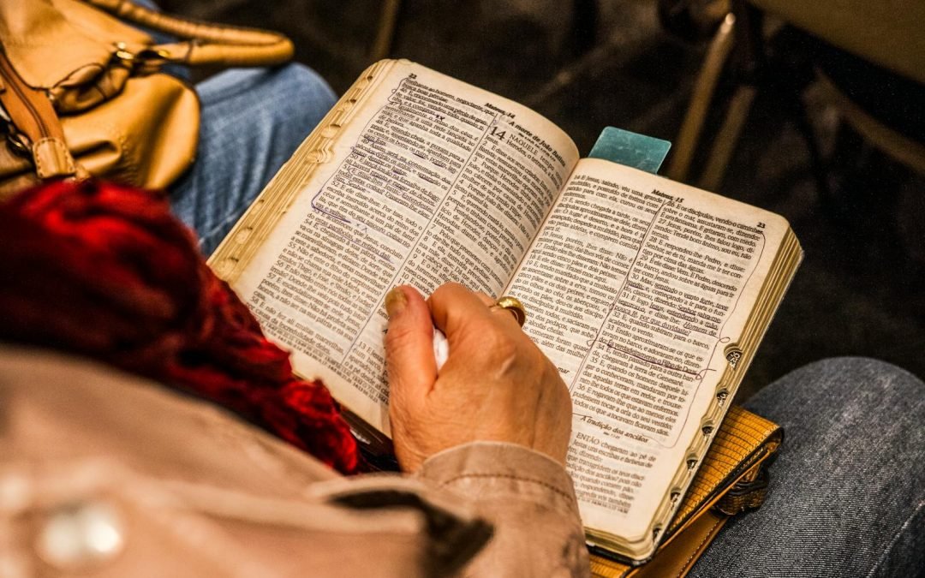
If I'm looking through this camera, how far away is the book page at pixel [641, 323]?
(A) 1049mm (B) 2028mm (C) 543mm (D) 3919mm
C
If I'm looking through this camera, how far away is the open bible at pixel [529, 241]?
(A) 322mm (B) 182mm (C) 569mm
C
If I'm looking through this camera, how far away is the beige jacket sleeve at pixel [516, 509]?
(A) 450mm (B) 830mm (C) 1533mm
A
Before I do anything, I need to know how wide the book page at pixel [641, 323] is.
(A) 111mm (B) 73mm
A
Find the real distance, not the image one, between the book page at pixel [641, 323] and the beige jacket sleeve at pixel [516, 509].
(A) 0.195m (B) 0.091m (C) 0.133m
C
